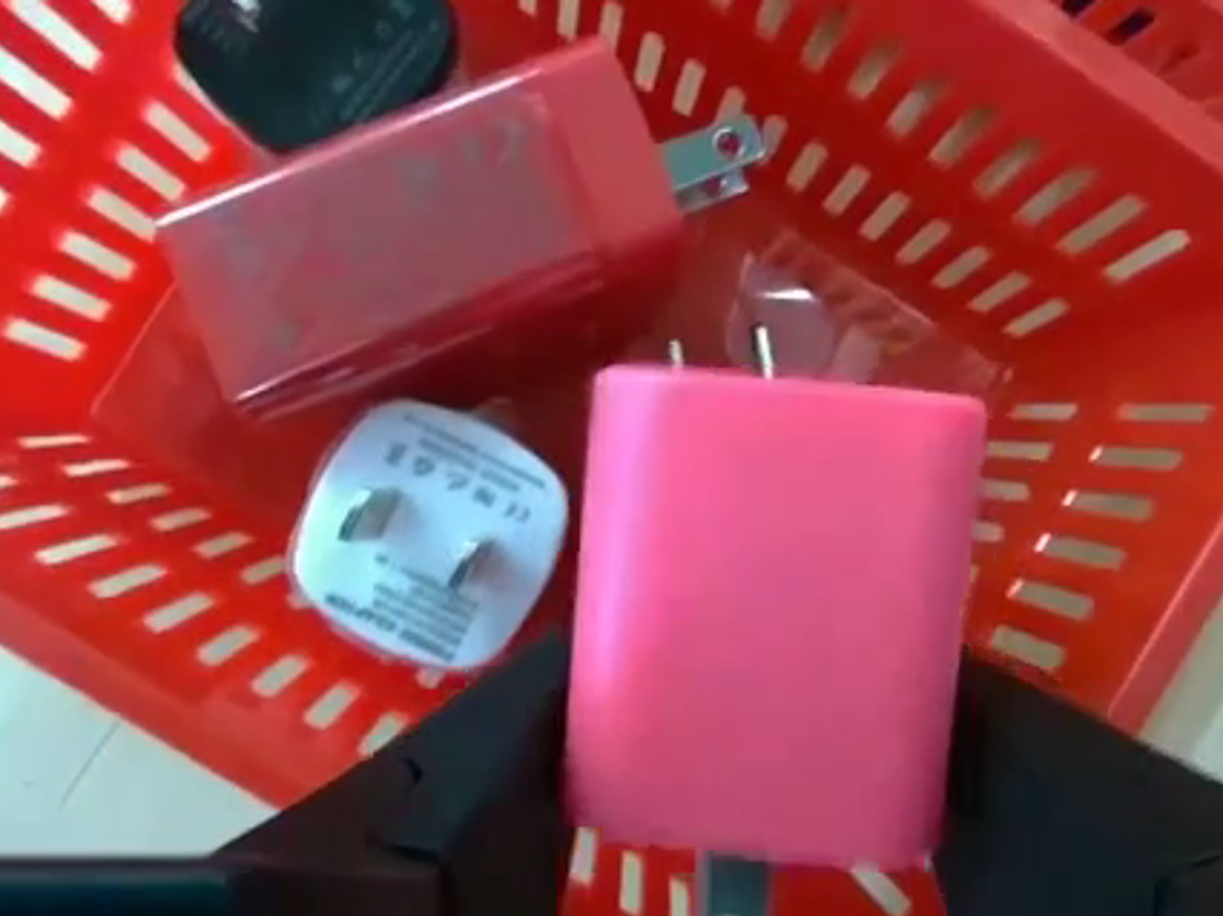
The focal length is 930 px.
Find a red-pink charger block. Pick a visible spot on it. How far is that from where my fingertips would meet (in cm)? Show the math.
Where the fingertips would meet: pixel (741, 686), depth ≈ 11.0 cm
Red-pink charger block: pixel (779, 489), depth ≈ 7.2 cm
Ahead = object depth - fingertip depth = 7.2 - 11.0 = -3.8 cm
Right of the fingertips ≈ -0.1 cm
Down from the fingertips ≈ -2.2 cm
Total distance = √(ahead² + right² + down²) = √((-3.8)² + (-0.1)² + (-2.2)²) = 4.4 cm
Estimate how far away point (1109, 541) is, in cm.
11.4
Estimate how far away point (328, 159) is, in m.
0.102
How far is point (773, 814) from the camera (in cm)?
7.4
